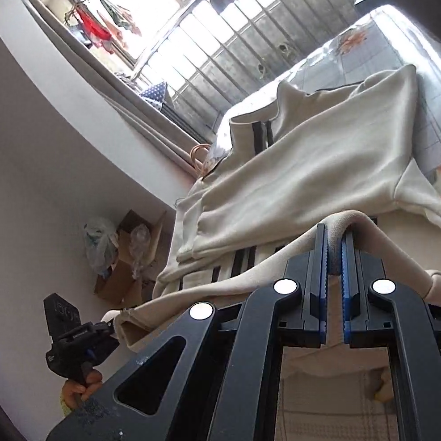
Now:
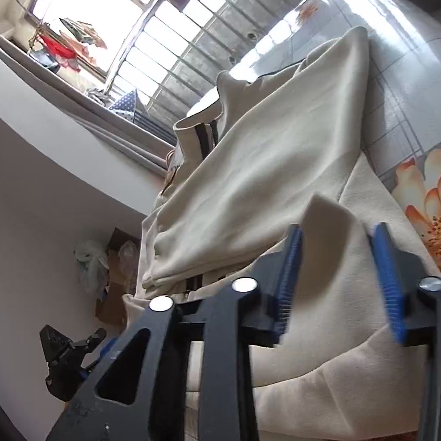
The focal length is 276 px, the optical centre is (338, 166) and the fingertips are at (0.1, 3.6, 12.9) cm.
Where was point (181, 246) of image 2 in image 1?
[234, 222]
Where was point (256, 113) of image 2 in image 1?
[320, 120]
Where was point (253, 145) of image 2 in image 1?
[316, 145]
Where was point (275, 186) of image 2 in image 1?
[343, 175]
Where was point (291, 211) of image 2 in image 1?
[359, 193]
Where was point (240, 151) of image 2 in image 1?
[302, 148]
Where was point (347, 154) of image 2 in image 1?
[403, 156]
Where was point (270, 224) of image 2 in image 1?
[339, 203]
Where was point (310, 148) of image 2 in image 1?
[372, 151]
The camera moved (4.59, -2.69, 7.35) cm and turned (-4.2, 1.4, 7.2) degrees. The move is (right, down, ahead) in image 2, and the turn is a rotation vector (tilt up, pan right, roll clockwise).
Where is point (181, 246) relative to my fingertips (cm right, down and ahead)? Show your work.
In image 1: (234, 222)
Lens distortion: too large to triangulate
Depth ≈ 27.5 cm
Right of the camera ≈ -18.3 cm
Down from the camera ≈ 9.4 cm
Offset = (right, down, depth) - fingertips = (-18.3, 9.4, 27.5) - (0.1, 3.6, 12.9) = (-18.4, 5.8, 14.6) cm
Is that point where the fingertips would close? no
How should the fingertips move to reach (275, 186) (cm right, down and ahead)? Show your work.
In image 1: (343, 175)
Lens distortion: small
Corrected for the turn = (343, 175) rotated by (4.2, -1.4, -7.2) degrees = (336, 155)
Disparity in x = 336 - 275 = 61 px
Pixels from centre = 336 - 338 = -2 px
Depth = (focal length · move right - pixels from centre · move ahead) / disparity = (276 · 4.59 - (-2) · 7.35) / 61 = (1266.84 - (-14.7)) / 61 = 1281.54 / 61 = 21.0 cm
Right of the camera = (x - centre x) · depth / focal length = (275 - 338) · 21.0 / 276 = -4.8 cm
Down from the camera = (y - centre y) · depth / focal length = (186 - 166) · 21.0 / 276 = 1.5 cm
Offset = (right, down, depth) - fingertips = (-4.8, 1.5, 21.0) - (0.1, 3.6, 12.9) = (-4.9, -2.1, 8.1) cm
Is that point where the fingertips would close? no
